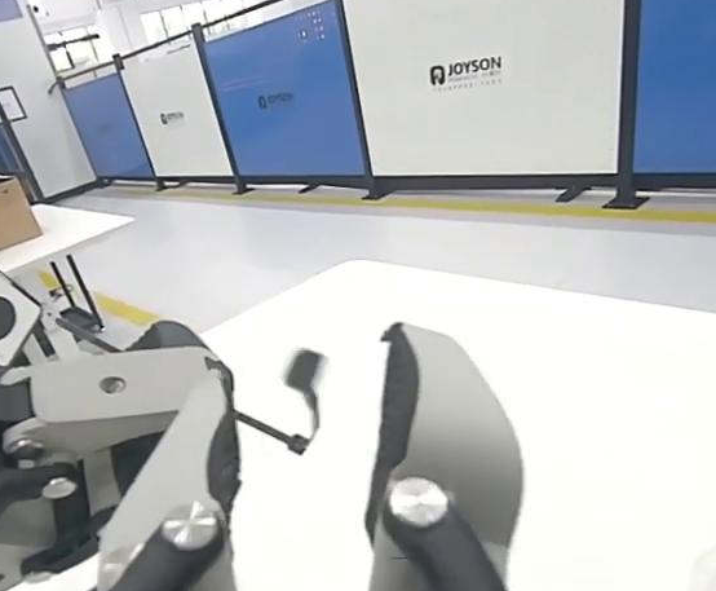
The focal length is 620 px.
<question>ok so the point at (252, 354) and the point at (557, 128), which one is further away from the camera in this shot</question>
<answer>the point at (557, 128)</answer>
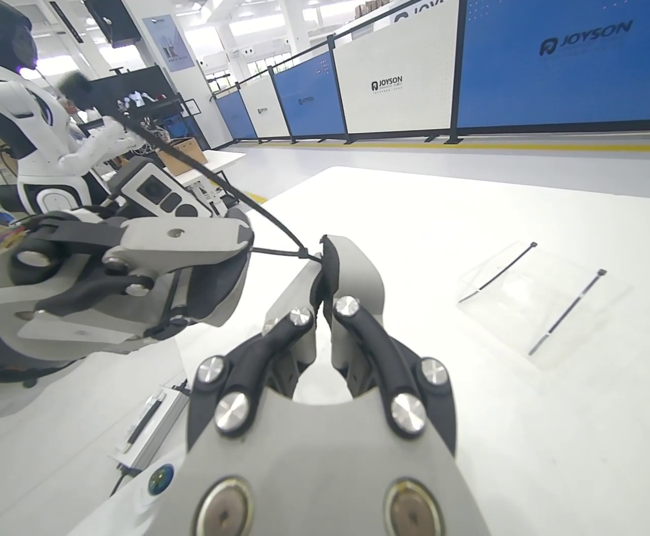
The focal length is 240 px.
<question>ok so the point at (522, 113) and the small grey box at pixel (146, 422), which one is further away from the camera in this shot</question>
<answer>the point at (522, 113)</answer>
